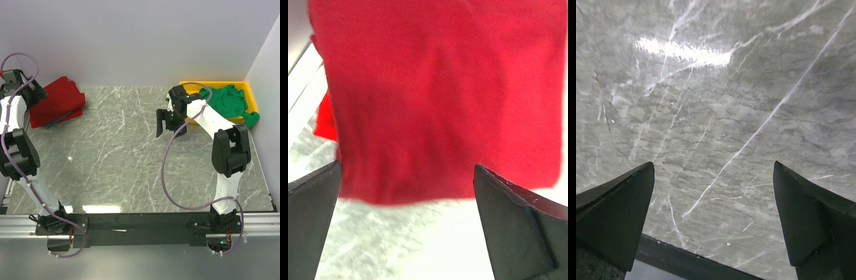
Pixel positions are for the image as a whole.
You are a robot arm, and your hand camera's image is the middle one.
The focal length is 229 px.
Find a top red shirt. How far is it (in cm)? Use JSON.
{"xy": [440, 93], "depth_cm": 22.4}
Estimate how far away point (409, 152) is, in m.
0.220
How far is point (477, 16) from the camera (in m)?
0.222
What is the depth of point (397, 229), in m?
0.317
